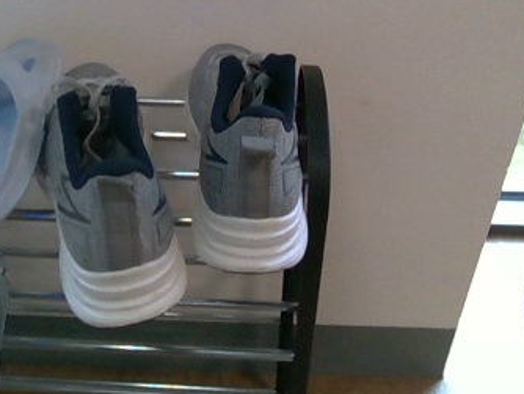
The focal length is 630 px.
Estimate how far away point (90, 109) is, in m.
0.439
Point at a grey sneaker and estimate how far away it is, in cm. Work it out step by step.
Pixel: (250, 223)
Endpoints: (243, 50), (251, 271)
Size in pixels = sqrt((251 - 243)^2 + (271 - 50)^2) = 221 px
Actual size ≈ 16.3 cm
Distance from the camera = focal length * actual size / size in pixels = 630 * 16.3 / 221 = 46.5 cm
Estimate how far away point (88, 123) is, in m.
0.440
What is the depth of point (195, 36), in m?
0.588
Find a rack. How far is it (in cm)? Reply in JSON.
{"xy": [193, 391], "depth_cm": 76.7}
